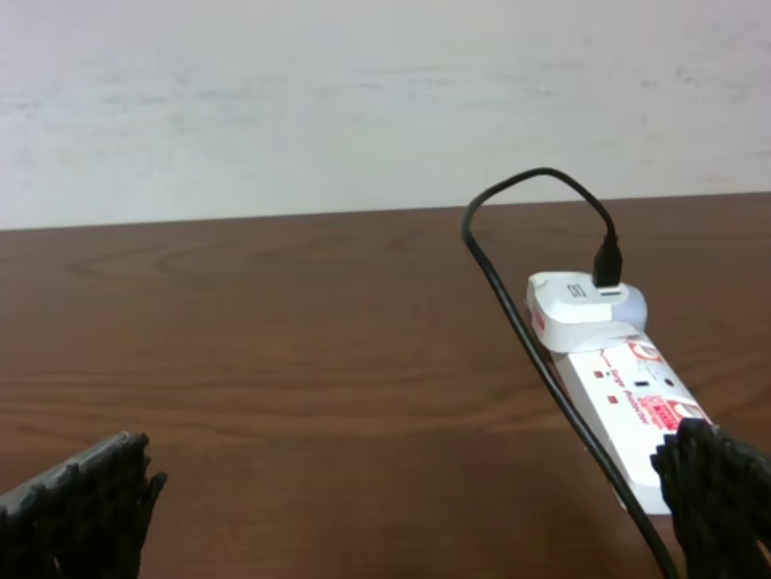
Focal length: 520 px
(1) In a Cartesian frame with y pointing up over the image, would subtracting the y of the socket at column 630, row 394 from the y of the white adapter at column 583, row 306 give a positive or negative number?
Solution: positive
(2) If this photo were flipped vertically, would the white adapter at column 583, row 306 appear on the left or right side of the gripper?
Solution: right
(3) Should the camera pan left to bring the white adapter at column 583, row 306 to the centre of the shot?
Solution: no
